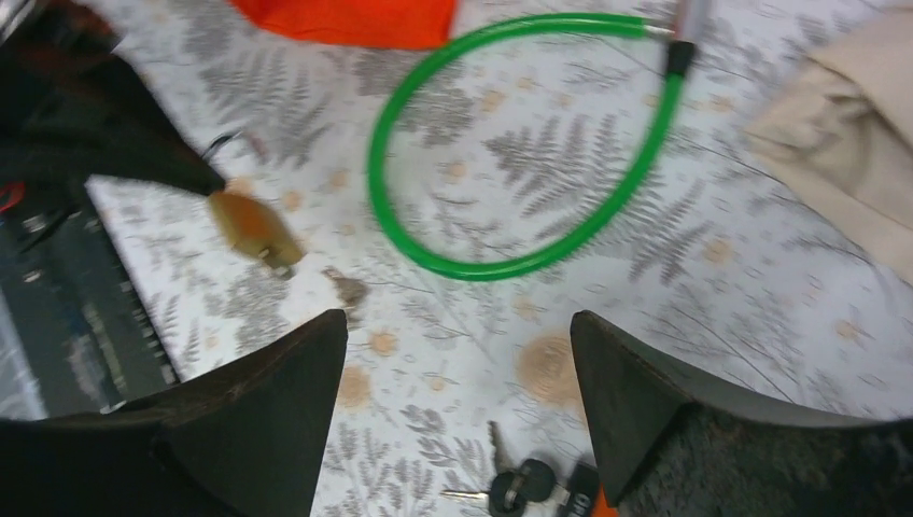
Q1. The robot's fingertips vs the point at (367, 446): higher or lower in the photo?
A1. higher

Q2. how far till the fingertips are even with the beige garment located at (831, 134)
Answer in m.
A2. about 0.135 meters

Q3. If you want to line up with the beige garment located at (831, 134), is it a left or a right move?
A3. right

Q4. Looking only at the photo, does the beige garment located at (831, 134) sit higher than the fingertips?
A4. yes

